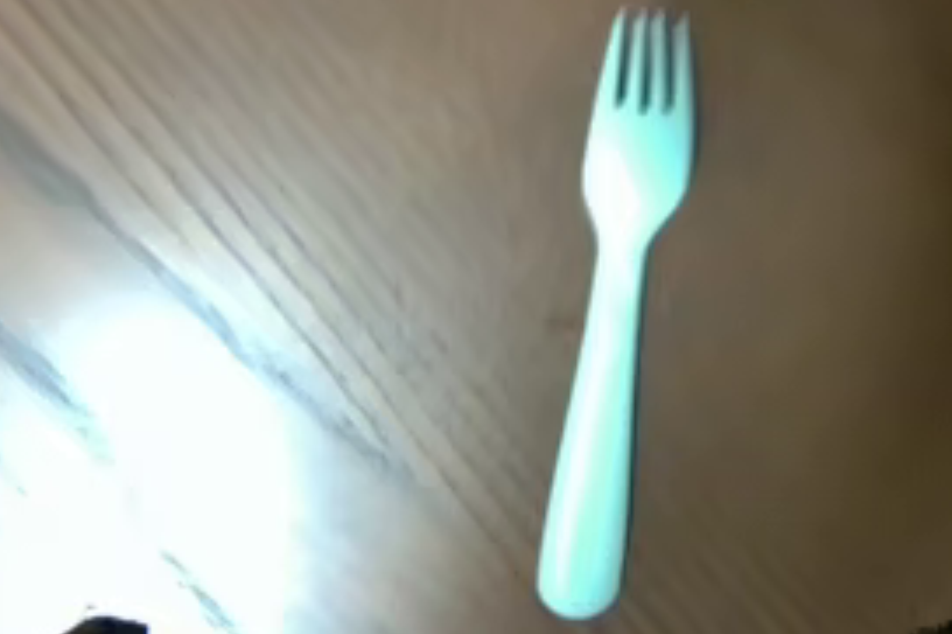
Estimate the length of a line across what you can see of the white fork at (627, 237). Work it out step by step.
Actual span ≈ 16.4 cm
Edges: (573, 618), (660, 12)
Span in the image = sqrt((660 - 573)^2 + (618 - 12)^2) = 612 px
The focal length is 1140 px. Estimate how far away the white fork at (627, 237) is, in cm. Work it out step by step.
Depth = focal length * actual span / span in the image = 1140 * 16.4 / 612 = 30.5 cm
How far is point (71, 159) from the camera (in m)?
0.288
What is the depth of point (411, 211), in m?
0.294
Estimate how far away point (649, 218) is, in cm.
29.4
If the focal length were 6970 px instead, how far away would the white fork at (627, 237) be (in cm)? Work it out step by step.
Depth = focal length * actual span / span in the image = 6970 * 16.4 / 612 = 186.8 cm
